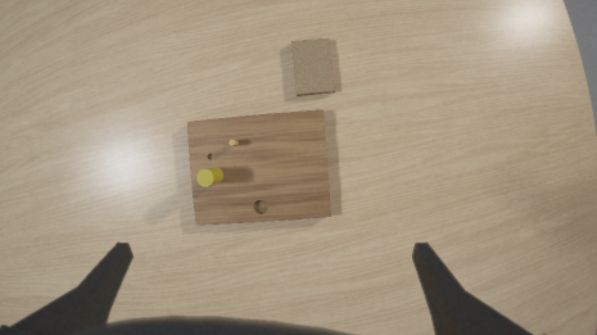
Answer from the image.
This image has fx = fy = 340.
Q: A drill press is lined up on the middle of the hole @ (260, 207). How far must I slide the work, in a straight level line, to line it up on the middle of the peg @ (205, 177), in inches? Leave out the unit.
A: 2.4
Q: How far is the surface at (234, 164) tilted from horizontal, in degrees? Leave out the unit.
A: 0
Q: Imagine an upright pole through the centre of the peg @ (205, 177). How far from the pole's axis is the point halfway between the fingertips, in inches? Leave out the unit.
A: 3.3
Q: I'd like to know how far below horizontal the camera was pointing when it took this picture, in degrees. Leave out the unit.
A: 88
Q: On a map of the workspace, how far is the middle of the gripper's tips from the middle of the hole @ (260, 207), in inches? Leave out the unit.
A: 1.7
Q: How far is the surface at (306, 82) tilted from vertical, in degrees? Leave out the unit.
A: 90
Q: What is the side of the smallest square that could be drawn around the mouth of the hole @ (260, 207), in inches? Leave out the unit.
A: 0.6
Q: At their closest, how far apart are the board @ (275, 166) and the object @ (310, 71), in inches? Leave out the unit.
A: 0.8
